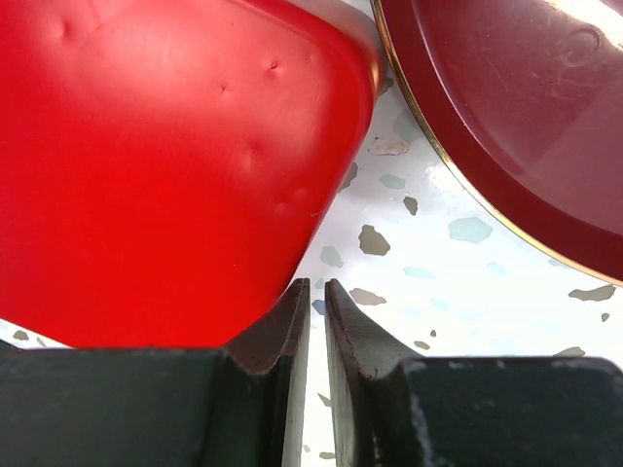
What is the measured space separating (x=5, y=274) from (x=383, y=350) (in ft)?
0.554

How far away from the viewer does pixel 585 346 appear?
20.4 centimetres

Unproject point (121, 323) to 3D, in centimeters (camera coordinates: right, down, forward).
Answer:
(-8.7, 3.7, 16.6)

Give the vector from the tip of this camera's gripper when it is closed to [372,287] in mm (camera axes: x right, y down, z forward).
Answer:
(31, 9, 64)

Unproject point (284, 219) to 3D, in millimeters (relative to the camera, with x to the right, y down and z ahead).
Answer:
(-11, -6, 119)

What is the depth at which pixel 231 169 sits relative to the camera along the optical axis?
0.366 feet

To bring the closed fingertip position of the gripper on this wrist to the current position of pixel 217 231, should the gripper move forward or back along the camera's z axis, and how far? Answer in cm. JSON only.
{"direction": "back", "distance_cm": 2.4}

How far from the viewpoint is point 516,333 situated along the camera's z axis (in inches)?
8.21

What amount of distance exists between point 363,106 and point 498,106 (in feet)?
0.248

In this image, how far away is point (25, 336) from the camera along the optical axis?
0.328 metres

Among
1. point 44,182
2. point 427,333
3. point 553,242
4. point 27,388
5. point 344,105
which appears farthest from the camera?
point 427,333

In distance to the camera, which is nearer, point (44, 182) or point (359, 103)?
point (359, 103)

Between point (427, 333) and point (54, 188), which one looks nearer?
point (54, 188)

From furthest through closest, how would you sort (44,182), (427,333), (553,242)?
(427,333)
(553,242)
(44,182)

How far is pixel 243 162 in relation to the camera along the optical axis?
110 millimetres

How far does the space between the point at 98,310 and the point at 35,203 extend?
53 millimetres

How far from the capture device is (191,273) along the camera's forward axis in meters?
0.139

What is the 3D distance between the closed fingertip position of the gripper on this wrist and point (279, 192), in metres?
0.049

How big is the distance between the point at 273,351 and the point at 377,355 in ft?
0.071

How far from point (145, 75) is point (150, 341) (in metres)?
0.116

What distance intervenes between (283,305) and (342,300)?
19mm

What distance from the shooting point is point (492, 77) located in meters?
0.140

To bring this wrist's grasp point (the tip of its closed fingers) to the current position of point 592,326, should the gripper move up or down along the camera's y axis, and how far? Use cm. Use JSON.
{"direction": "down", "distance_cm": 2.7}

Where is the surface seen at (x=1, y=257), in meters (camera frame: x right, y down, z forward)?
(-0.131, 0.007, 0.156)

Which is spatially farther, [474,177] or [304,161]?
[474,177]

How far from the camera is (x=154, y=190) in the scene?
4.74 inches

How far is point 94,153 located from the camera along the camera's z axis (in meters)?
0.117
